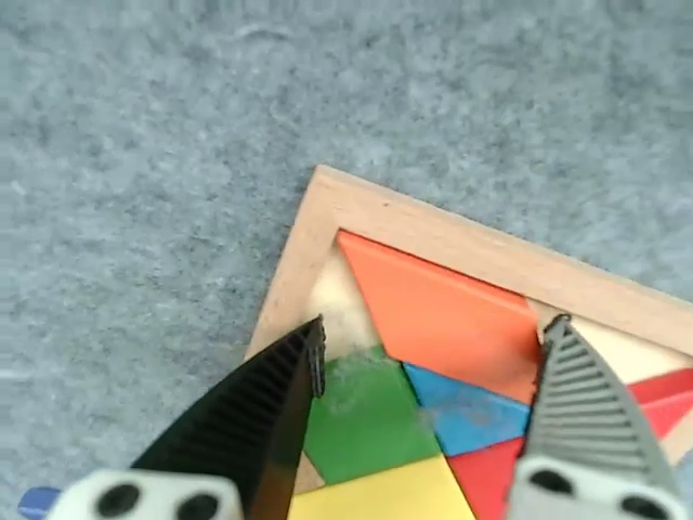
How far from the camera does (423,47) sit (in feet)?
0.317

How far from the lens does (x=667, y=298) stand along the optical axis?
0.113 m

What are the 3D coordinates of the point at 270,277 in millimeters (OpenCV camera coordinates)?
(-19, 4, 122)

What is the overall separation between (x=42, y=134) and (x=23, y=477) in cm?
11.8

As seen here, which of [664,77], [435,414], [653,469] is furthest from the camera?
[435,414]

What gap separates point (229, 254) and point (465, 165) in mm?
59

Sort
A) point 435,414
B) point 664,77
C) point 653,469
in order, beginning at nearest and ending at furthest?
point 653,469
point 664,77
point 435,414

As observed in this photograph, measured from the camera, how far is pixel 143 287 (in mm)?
125

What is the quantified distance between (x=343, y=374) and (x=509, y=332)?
0.042 m

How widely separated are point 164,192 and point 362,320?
5.6 centimetres

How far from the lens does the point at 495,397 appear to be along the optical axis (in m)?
0.124

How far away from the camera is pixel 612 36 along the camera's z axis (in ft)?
0.310

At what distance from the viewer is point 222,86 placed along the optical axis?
10.2 centimetres

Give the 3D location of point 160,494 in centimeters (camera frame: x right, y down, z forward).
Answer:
(-2.7, 3.4, 7.2)

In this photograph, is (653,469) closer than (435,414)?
Yes

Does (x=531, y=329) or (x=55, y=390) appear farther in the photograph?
(x=55, y=390)

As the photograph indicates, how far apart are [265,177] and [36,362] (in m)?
0.087

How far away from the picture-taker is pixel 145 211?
11.5cm

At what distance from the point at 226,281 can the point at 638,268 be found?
0.326ft

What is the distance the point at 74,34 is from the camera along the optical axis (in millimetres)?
98

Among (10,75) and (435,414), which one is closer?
(10,75)

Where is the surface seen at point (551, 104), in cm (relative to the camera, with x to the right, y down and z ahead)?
(4.2, -3.2, 10.1)

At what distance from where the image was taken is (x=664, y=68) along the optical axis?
9.7 centimetres
